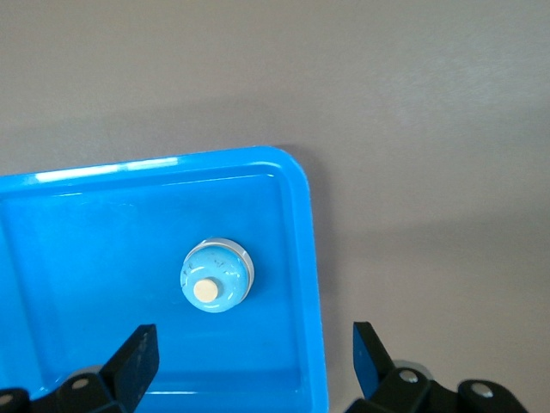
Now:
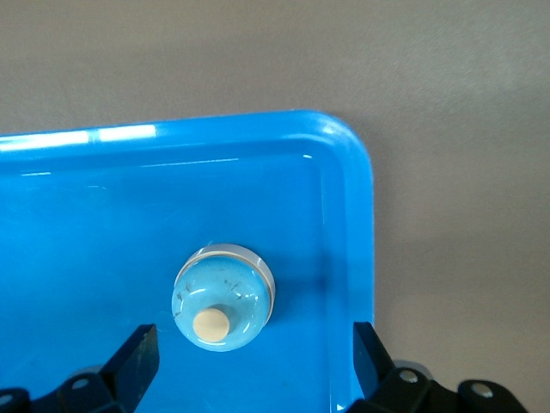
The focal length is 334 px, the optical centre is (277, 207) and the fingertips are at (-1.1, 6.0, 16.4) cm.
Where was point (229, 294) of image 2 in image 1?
[217, 270]
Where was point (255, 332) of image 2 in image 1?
[238, 299]
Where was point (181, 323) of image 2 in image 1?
[186, 291]
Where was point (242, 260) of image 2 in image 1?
[230, 249]
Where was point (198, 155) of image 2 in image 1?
[197, 177]
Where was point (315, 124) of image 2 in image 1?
[270, 155]
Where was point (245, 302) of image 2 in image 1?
[229, 276]
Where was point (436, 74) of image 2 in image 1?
[356, 117]
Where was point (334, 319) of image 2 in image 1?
[295, 292]
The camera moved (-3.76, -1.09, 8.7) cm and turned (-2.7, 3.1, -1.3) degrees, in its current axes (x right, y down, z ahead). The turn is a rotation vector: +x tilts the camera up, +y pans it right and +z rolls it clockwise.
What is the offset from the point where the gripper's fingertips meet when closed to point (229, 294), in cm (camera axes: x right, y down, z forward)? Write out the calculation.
Match in image 1: (217, 270)
Lens distortion: small
With the camera's turn undone = (217, 270) rotated by (2.7, -3.1, 1.3) degrees = (197, 253)
Disparity in y = 253 - 294 = -41 px
Pixels from centre = 253 - 207 = 46 px
Depth = (focal length · move down - pixels from centre · move ahead) / disparity = (334 · (-1.09) - 46 · 8.7) / (-41) = (-364.06 - 400.2) / (-41) = -764.26 / (-41) = 18.6 cm
Right of the camera = (x - centre x) · depth / focal length = (229 - 277) · 18.6 / 334 = -2.7 cm
Down from the camera = (y - centre y) · depth / focal length = (294 - 207) · 18.6 / 334 = 4.8 cm
Offset = (right, down, depth) - fingertips = (-2.7, 4.8, 18.6) - (-1.1, 6.0, 16.4) = (-1.6, -1.2, 2.2) cm
If I closed now, would that point be between the fingertips? no
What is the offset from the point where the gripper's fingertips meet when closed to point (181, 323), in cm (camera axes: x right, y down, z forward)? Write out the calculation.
Match in image 1: (186, 291)
Lens distortion: small
With the camera's turn undone = (186, 291) rotated by (2.7, -3.1, 1.3) degrees = (166, 273)
Disparity in y = 273 - 323 = -50 px
Pixels from centre = 273 - 207 = 66 px
Depth = (focal length · move down - pixels from centre · move ahead) / disparity = (334 · (-1.09) - 66 · 8.7) / (-50) = (-364.06 - 574.2) / (-50) = -938.26 / (-50) = 18.8 cm
Right of the camera = (x - centre x) · depth / focal length = (181 - 277) · 18.8 / 334 = -5.4 cm
Down from the camera = (y - centre y) · depth / focal length = (323 - 207) · 18.8 / 334 = 6.5 cm
Offset = (right, down, depth) - fingertips = (-5.4, 6.5, 18.8) - (-1.1, 6.0, 16.4) = (-4.3, 0.5, 2.4) cm
If I closed now, would that point be between the fingertips? no
